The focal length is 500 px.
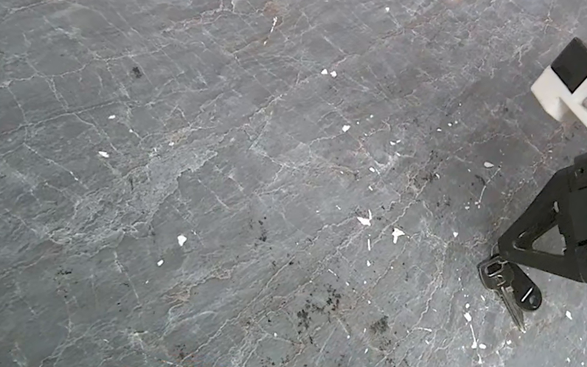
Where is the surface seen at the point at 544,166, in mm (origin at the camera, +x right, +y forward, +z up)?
(222, 402, 15)

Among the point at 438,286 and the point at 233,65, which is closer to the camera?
the point at 438,286

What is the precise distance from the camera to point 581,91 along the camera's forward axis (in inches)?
10.88

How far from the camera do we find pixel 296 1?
0.451m

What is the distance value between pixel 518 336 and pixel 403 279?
0.296 feet

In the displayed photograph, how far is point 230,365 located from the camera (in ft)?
0.955

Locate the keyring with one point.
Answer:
(498,274)

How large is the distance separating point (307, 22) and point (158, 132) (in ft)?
0.516

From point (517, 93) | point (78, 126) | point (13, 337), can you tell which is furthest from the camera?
point (517, 93)

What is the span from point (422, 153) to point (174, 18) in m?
0.207

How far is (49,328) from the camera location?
0.294 meters

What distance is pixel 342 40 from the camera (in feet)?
1.432

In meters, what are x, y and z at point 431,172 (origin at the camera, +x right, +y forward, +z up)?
(0.108, 0.379, 0.009)

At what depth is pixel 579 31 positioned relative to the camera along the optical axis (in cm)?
52.4

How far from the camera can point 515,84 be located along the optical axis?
45.2cm

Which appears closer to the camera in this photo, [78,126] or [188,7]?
[78,126]

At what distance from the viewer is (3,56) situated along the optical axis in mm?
374

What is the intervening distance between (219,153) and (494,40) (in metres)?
0.302
